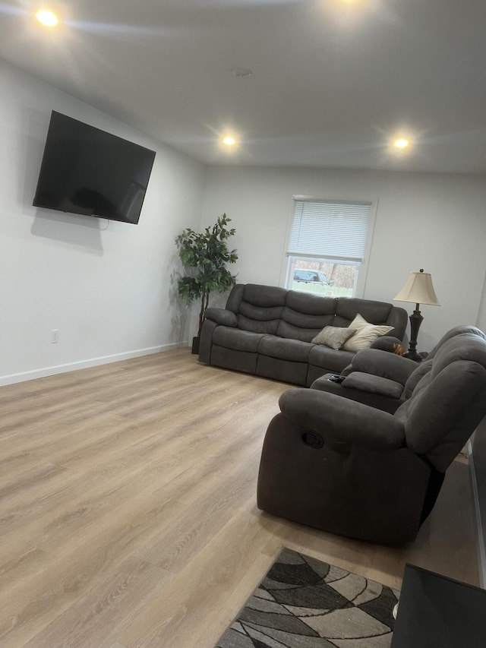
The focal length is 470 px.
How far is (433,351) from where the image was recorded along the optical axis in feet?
11.4

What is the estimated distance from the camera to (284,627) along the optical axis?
157cm

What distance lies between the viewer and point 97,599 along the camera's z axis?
5.29 ft

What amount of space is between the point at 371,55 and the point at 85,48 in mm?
1855

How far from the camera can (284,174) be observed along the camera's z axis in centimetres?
604

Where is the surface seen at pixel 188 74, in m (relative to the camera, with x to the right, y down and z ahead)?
(-0.38, -1.76, 3.33)

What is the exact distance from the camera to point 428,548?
7.18ft

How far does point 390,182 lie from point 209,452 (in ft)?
13.3

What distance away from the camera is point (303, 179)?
5949 mm

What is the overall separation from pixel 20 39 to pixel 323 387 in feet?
10.1

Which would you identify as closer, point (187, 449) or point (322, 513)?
point (322, 513)

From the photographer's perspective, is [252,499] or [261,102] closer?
[252,499]

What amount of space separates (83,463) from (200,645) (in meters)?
1.42

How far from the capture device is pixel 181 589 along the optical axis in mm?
1710

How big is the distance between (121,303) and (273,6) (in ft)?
11.5

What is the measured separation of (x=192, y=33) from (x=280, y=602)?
2913 mm

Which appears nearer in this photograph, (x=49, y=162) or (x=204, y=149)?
(x=49, y=162)

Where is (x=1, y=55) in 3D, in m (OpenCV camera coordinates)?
(-1.75, -1.95, 3.41)

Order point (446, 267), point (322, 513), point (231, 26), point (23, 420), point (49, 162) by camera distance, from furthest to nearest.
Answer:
point (446, 267) > point (49, 162) > point (23, 420) > point (231, 26) > point (322, 513)

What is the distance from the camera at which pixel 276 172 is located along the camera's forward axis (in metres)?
6.08

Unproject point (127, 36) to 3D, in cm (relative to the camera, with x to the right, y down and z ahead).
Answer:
(-70, -175, 288)

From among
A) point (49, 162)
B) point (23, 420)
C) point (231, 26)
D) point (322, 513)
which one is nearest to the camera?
point (322, 513)

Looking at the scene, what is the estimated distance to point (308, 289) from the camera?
611cm
